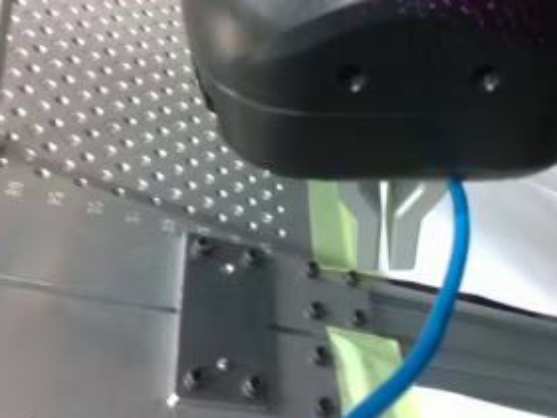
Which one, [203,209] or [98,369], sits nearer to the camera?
[98,369]

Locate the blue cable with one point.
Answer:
(433, 315)

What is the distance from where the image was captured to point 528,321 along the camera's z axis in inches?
17.92

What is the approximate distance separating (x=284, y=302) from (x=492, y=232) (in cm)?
23.3

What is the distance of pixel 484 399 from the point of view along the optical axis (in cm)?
38.4

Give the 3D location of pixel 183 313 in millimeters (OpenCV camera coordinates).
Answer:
(-49, 55, 319)

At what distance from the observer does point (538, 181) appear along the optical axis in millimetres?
611

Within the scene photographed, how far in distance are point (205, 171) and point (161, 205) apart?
4.4 centimetres

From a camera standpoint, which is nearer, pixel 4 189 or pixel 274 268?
pixel 4 189

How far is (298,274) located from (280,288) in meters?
0.018

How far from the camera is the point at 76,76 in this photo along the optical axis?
39.9 centimetres

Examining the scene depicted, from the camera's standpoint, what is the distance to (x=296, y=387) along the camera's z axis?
32.4cm

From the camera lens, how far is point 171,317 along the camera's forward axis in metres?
0.320

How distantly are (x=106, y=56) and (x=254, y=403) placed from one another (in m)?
0.254

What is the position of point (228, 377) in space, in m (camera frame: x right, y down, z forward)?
(-0.025, 0.085, 0.307)

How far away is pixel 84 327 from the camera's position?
0.298 m

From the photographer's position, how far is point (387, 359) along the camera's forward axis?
35.7 centimetres

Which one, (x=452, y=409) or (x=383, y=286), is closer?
(x=452, y=409)
